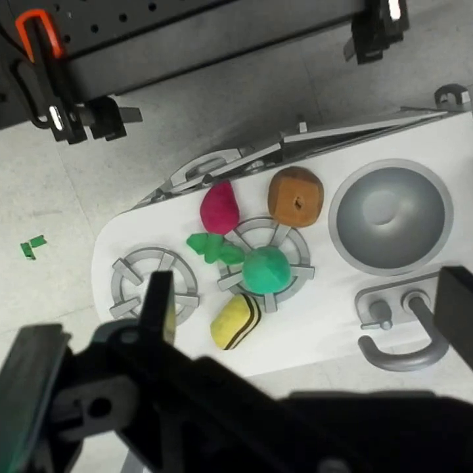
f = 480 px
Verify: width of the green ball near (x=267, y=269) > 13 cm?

No

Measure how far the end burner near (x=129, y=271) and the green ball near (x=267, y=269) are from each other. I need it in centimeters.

Around 22 cm

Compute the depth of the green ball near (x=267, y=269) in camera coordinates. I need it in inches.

Around 25 in

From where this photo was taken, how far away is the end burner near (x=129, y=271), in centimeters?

Around 72 cm

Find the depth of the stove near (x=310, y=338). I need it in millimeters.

Around 714 mm

